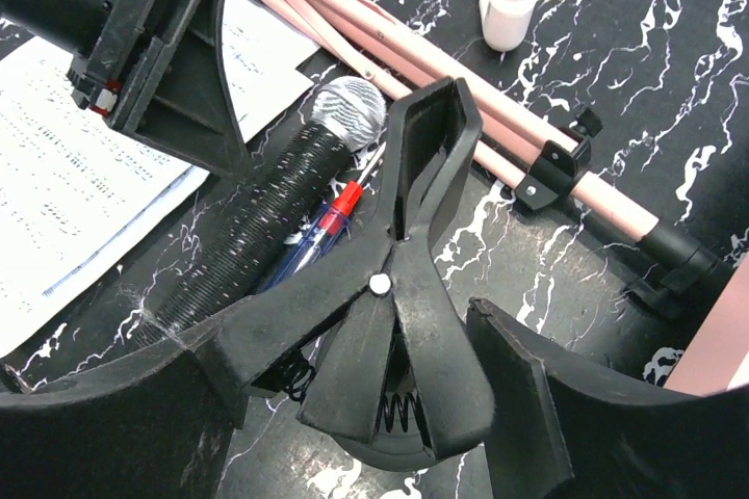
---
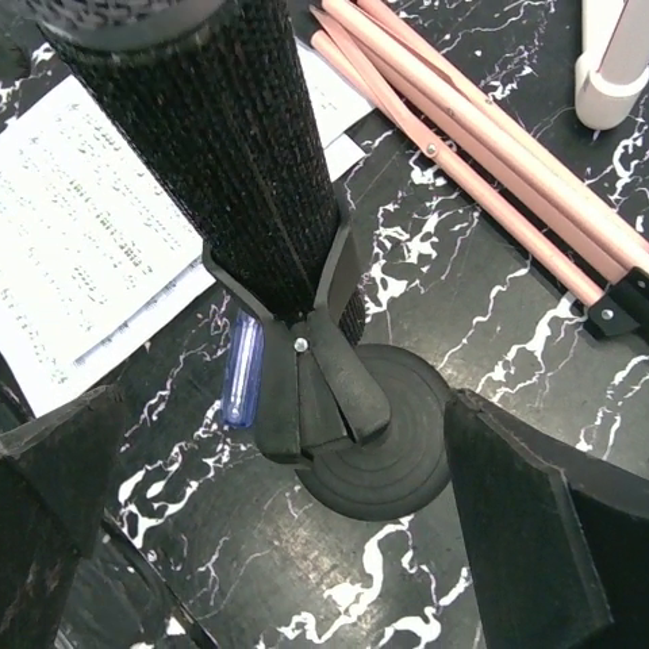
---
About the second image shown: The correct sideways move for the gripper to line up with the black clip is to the right.
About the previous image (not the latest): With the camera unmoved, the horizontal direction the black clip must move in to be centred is left.
